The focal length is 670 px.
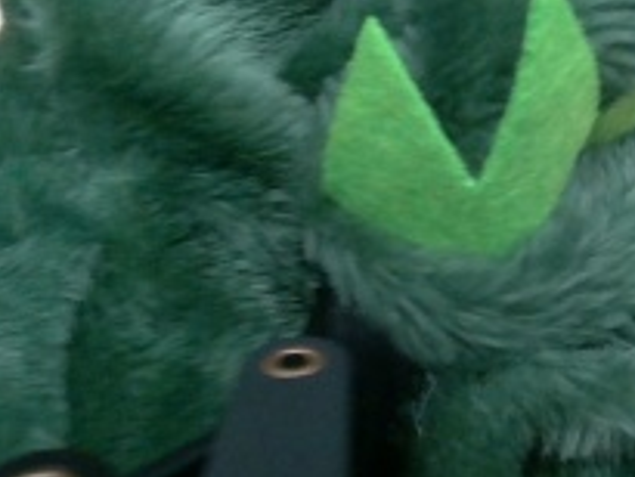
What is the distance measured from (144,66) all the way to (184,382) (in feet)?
0.131

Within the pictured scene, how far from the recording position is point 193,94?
0.088 metres

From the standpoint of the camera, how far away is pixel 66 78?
96 mm

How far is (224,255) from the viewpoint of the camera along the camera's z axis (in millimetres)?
90

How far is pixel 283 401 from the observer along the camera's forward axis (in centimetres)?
6.8

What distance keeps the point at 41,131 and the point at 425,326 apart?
0.060 metres

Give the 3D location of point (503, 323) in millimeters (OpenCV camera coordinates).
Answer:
(20, 9, 72)

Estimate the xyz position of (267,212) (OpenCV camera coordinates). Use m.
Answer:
(-0.006, -0.003, 0.089)

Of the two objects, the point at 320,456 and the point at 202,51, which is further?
the point at 202,51

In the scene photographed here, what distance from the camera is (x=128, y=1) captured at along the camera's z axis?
8.8 centimetres

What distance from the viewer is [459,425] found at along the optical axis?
0.237ft

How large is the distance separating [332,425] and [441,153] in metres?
0.031

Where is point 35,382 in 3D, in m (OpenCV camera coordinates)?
(-0.033, 0.017, 0.090)

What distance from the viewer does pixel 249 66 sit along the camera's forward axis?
8.6 centimetres

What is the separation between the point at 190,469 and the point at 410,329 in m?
0.026

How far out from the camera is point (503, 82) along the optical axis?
71 mm

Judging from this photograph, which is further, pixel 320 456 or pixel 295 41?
pixel 295 41

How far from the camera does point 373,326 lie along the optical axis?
78mm

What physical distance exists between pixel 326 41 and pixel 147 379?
0.048 m

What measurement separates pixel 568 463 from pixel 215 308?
0.047 meters
